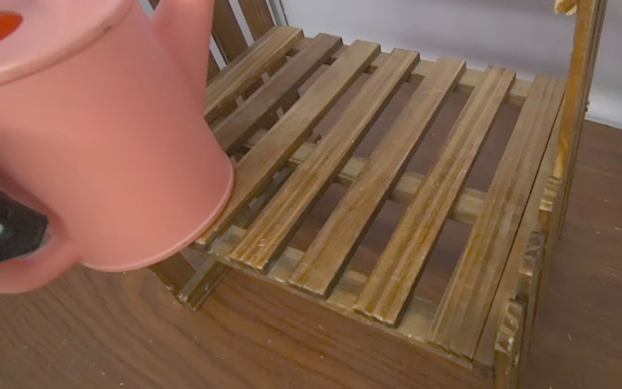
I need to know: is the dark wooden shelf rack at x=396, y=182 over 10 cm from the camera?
yes
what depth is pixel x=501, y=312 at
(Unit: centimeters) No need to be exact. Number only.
19
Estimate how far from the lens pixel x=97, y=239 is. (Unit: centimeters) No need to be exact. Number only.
27
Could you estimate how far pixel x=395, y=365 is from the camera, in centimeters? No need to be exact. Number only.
35
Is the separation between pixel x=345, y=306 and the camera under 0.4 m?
yes
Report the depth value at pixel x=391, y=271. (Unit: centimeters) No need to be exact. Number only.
22
